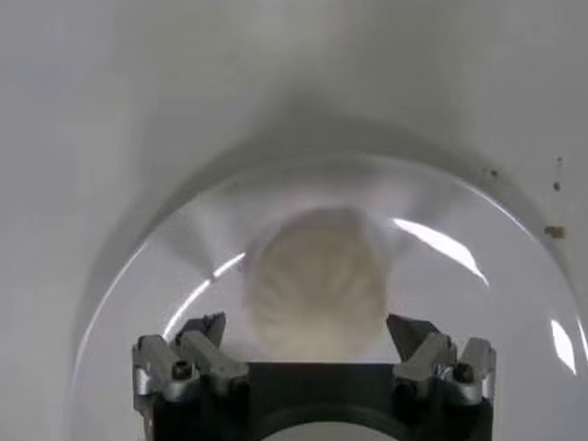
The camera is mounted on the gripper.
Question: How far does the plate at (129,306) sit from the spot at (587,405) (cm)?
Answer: 30.5 cm

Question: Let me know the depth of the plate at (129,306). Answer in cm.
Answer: 23.3 cm

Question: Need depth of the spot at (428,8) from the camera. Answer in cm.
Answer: 26.2 cm

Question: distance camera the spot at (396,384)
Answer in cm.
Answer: 15.3 cm

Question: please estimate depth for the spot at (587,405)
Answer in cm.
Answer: 28.7 cm

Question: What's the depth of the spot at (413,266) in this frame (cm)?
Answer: 26.7 cm

